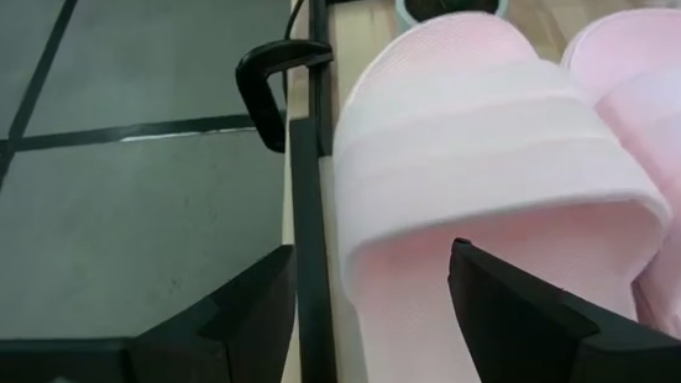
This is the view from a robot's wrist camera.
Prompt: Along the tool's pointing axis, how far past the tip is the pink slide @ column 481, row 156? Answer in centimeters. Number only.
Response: 2.0

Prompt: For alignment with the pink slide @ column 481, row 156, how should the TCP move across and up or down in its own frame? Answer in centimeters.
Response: right: 3.4; up: 2.4

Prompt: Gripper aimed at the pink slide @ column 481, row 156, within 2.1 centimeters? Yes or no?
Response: no

